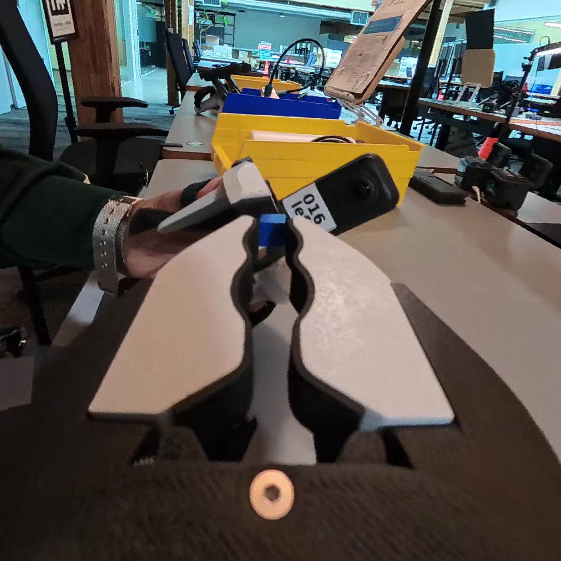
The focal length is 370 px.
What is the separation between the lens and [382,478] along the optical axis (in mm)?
56

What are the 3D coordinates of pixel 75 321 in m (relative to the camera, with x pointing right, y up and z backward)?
(-0.172, -0.032, -0.311)

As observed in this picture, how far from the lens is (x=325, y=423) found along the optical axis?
7.6cm

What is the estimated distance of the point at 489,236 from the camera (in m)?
0.529

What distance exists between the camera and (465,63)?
8.118ft

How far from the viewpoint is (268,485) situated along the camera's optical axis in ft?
0.184

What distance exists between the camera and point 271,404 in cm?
25.0

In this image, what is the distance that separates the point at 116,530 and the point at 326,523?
27 millimetres

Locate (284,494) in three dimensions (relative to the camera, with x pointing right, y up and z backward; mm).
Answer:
(1, -30, -56)

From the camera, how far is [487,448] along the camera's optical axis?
0.064m

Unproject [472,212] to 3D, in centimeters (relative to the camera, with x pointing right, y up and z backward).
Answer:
(32.4, 12.0, -61.4)

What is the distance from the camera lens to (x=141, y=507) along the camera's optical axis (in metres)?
0.052

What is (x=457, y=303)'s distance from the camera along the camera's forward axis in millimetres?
374

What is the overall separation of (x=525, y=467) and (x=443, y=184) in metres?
0.690
